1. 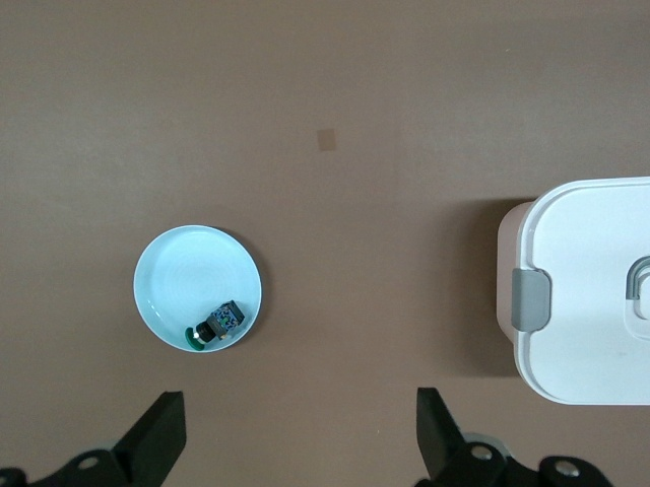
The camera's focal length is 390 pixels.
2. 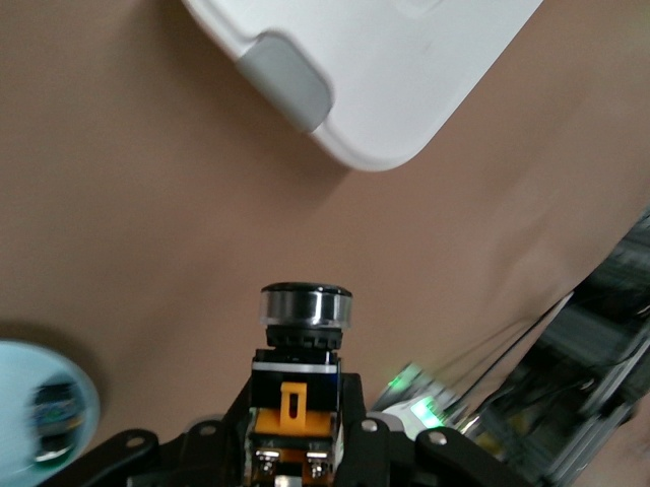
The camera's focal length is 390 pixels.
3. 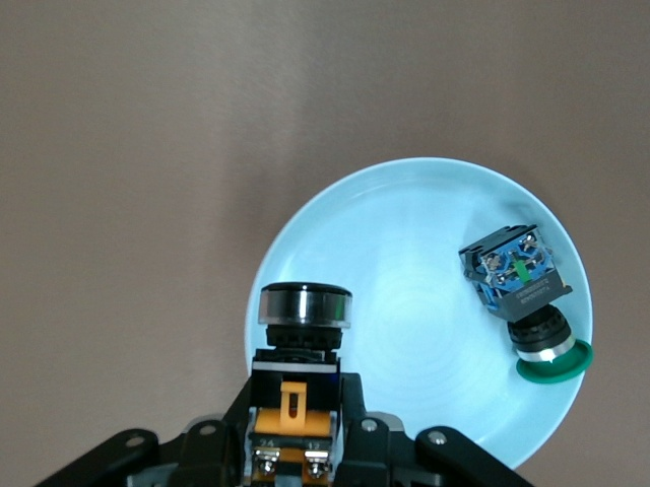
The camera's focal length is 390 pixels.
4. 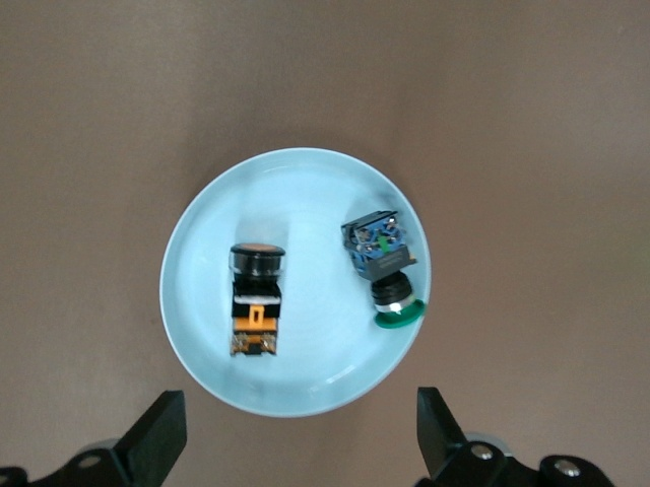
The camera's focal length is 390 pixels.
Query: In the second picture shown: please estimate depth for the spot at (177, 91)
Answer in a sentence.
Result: The photo places the spot at (177, 91) at a depth of 36.5 centimeters.
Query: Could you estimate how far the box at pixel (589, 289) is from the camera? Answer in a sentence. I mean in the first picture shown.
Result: Relative to the camera, the box at pixel (589, 289) sits at a depth of 39.3 centimeters.
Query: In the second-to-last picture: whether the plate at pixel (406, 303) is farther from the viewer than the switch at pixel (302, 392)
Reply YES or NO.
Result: YES.
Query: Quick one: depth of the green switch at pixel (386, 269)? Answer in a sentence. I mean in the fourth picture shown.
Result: The green switch at pixel (386, 269) sits 26.5 centimeters from the camera.
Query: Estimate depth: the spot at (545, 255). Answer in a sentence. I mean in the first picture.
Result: From where the picture was taken, the spot at (545, 255) is about 39.2 centimeters away.
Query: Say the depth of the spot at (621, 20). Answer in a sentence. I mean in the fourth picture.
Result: In camera coordinates, the spot at (621, 20) has a depth of 32.7 centimeters.
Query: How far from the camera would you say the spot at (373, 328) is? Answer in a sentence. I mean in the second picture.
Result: The estimated depth of the spot at (373, 328) from the camera is 56.9 centimeters.
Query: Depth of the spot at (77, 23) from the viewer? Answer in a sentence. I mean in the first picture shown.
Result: From where the picture was taken, the spot at (77, 23) is about 54.0 centimeters away.
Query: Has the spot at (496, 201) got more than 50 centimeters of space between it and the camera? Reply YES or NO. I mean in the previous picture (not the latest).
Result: NO.
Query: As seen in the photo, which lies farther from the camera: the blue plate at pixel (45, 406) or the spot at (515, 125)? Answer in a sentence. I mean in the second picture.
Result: Between the blue plate at pixel (45, 406) and the spot at (515, 125), the greater distance from the camera belongs to the spot at (515, 125).
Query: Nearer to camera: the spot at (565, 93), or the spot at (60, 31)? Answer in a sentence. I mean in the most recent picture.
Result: Depth-wise, of the spot at (565, 93) and the spot at (60, 31), the nearer is the spot at (60, 31).
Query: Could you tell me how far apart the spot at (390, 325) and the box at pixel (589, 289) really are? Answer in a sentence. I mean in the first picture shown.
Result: The real-world distance between the spot at (390, 325) and the box at pixel (589, 289) is approximately 25.6 centimeters.
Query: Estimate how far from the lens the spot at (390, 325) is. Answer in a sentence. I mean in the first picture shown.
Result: The camera is separated from the spot at (390, 325) by 56.9 centimeters.
